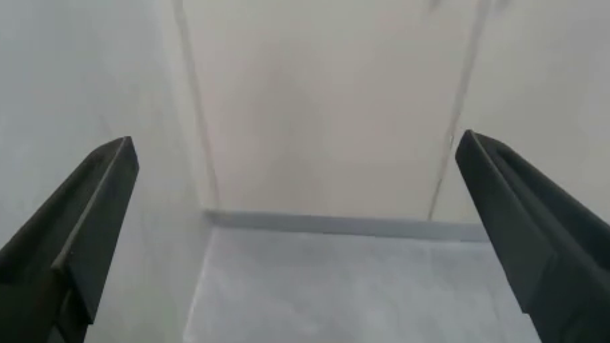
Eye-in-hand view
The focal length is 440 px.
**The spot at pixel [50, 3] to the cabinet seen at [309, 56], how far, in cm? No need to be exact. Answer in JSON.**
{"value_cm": 33}

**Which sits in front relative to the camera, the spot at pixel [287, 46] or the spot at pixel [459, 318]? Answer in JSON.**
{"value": "spot at pixel [287, 46]"}

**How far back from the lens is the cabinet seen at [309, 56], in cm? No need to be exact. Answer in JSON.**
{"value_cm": 59}

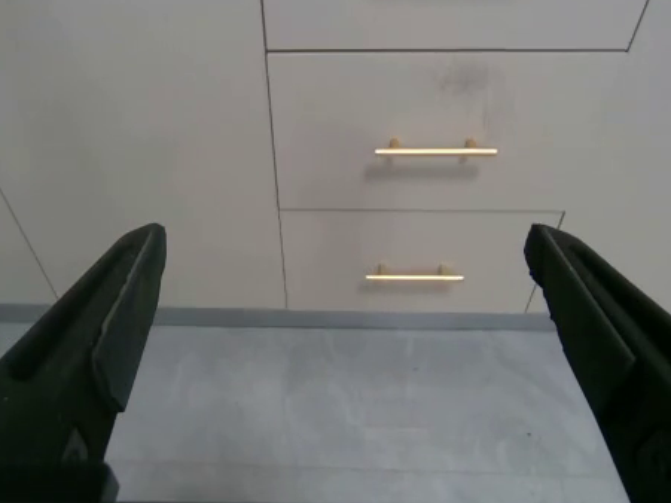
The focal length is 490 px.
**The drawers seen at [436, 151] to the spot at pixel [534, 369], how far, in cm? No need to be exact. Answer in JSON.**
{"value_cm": 39}

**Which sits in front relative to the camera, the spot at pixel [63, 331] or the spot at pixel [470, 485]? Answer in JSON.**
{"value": "spot at pixel [63, 331]"}

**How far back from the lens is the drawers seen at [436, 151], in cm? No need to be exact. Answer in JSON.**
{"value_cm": 61}

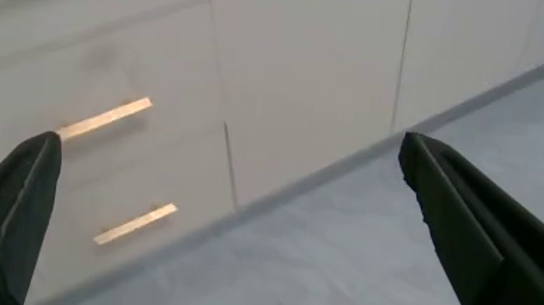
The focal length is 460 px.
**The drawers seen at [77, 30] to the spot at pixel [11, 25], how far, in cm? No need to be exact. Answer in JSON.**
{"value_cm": 8}

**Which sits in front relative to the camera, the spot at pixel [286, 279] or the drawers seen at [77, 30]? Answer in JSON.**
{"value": "drawers seen at [77, 30]"}

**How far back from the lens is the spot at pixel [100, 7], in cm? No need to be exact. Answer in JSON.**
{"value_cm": 55}

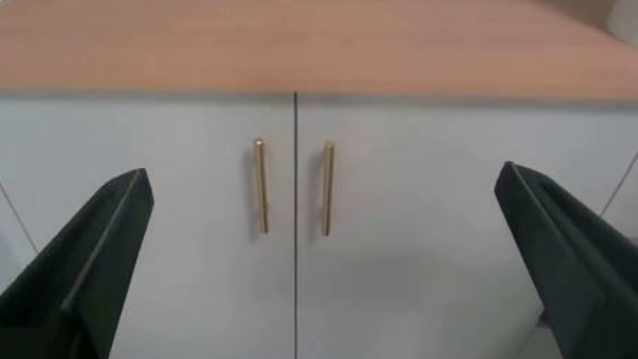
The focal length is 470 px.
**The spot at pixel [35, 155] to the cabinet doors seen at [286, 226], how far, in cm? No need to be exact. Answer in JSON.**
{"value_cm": 32}

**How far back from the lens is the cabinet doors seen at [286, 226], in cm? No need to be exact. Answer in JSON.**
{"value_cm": 61}

